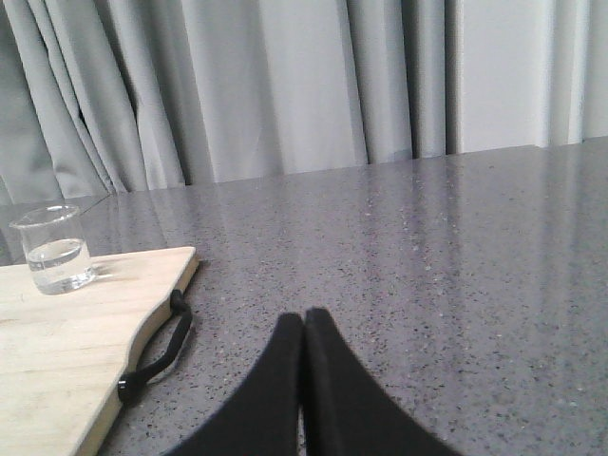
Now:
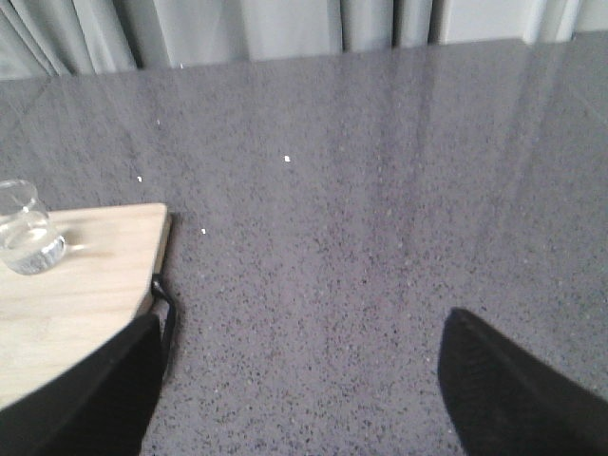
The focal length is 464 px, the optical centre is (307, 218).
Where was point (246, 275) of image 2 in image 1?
[267, 296]
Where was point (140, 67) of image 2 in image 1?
[188, 184]
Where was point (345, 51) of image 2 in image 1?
[370, 164]
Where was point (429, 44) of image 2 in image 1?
[448, 154]
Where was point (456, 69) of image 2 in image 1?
[474, 166]
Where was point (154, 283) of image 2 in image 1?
[174, 296]
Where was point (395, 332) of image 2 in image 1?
[426, 327]
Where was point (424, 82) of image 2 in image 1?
[444, 174]
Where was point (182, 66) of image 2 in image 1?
[225, 181]
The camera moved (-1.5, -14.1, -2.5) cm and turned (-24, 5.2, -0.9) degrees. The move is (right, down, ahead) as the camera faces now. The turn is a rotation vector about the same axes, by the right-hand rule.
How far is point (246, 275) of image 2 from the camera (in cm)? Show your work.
Match in image 1: (267, 296)
Lens distortion: small
With the camera's turn undone = (267, 296) rotated by (24, -5.2, 0.9) degrees = (223, 97)
Disparity in y = 97 - 275 = -178 px
Pixels from centre = 97 - 218 = -121 px
Depth = (focal length * move down - pixels from centre * move ahead) / disparity = (464 * (-14.1) - (-121) * (-2.5)) / (-178) = (-6542.4 - 302.5) / (-178) = -6844.9 / (-178) = 38.5 cm
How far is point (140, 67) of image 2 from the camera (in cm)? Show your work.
Match in image 1: (188, 184)
Lens distortion: small
With the camera's turn undone = (188, 184) rotated by (24, -5.2, 0.9) degrees = (124, -38)
Disparity in y = -38 - 67 = -105 px
Pixels from centre = -38 - 218 = -256 px
Depth = (focal length * move down - pixels from centre * move ahead) / disparity = (464 * (-14.1) - (-256) * (-2.5)) / (-105) = (-6542.4 - 640) / (-105) = -7182.4 / (-105) = 68.4 cm
